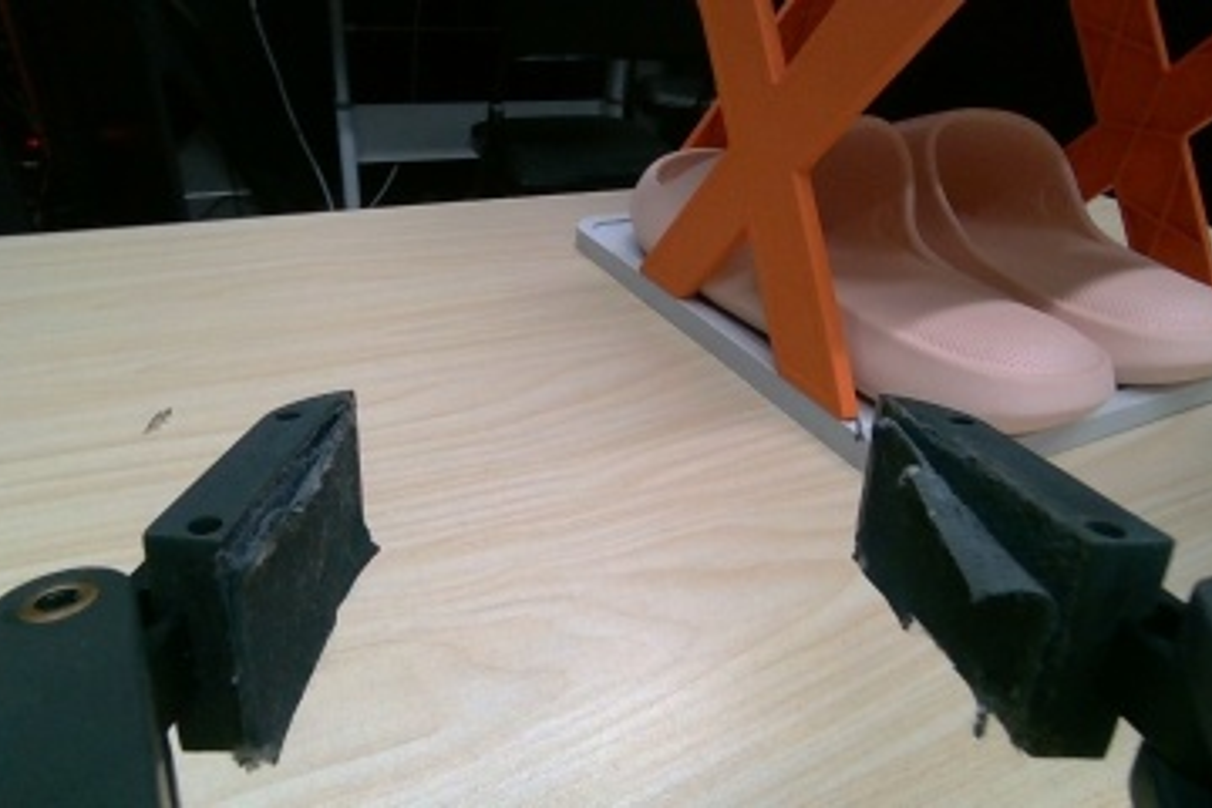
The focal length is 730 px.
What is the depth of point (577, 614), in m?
0.195
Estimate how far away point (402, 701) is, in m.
0.171
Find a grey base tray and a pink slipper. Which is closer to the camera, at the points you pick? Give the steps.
Grey base tray: pixel (732, 341), depth ≈ 30.9 cm
Pink slipper: pixel (1001, 210), depth ≈ 34.0 cm
Compare the depths: 30.9 < 34.0
Closer: grey base tray
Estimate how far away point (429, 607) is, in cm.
19.5
